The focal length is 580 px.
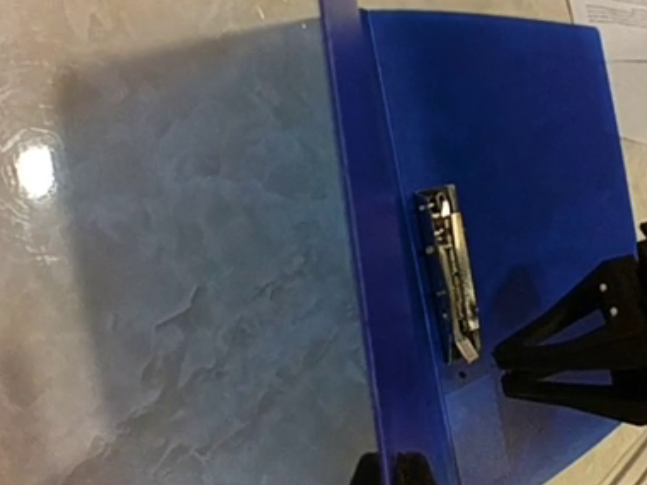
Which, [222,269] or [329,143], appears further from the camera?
[329,143]

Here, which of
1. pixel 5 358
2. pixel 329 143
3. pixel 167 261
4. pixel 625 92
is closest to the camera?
pixel 5 358

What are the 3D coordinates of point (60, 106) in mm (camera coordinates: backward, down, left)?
(-223, -54, 112)

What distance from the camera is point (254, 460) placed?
0.260 m

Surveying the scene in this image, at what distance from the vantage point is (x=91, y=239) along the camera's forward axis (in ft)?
0.753

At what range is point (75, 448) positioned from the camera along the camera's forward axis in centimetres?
22.0

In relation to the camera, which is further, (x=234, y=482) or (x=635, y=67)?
(x=635, y=67)

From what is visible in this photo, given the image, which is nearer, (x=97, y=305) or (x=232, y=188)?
(x=97, y=305)

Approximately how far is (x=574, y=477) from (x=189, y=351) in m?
0.301

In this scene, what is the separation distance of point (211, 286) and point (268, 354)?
4.2cm

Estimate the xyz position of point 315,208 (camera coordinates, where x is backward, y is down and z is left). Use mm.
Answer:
(-284, -17, 4)

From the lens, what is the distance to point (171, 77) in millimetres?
249

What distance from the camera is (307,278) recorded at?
0.917ft

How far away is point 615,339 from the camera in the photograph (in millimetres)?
241

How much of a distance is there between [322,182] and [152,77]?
98mm

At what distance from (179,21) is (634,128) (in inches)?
15.48

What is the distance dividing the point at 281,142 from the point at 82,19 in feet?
0.364

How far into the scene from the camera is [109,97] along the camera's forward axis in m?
0.235

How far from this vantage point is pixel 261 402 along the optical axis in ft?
0.864

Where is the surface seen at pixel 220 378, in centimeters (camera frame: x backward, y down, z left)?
(-25.4, 6.1, 4.7)

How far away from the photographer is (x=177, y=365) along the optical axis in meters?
0.245

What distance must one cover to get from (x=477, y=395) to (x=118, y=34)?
0.268m

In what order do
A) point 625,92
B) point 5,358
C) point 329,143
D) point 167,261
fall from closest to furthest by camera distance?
point 5,358, point 167,261, point 329,143, point 625,92
